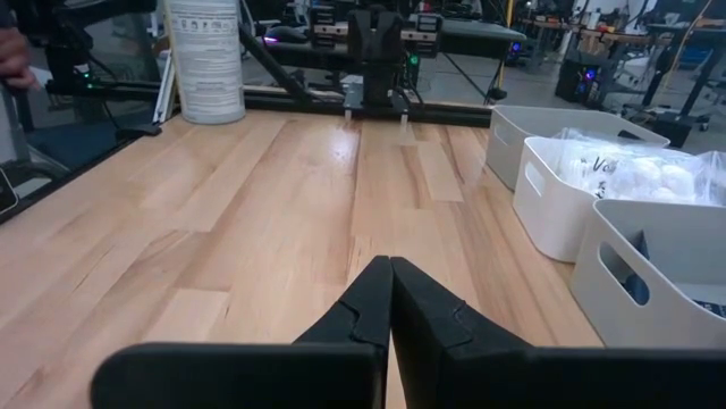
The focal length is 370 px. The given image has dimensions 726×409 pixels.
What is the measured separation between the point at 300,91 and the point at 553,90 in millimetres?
5543

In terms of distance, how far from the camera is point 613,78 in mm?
4526

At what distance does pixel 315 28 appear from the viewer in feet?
1.70

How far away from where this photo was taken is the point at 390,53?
506mm

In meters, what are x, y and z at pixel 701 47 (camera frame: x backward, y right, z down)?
(-3.849, 3.603, -1.684)

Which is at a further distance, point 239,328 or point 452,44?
point 452,44

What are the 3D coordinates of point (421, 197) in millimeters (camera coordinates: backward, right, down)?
(-453, 76, -12)

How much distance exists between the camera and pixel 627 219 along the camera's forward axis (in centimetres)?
30.8

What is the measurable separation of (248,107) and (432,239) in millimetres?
497

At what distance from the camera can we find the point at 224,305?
281 millimetres

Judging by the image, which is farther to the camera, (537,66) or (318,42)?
(537,66)

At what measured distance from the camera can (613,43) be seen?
4.46 m

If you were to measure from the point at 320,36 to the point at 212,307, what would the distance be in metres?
0.41

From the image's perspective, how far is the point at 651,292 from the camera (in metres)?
0.23

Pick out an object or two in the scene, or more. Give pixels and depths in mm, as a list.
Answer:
- white bin (557, 216): 342 mm
- white cylinder (207, 63): 574 mm
- bare wooden table (251, 216): 389 mm

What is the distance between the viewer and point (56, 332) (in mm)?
249

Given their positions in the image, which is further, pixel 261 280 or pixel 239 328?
pixel 261 280

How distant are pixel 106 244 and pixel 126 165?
7.12 inches
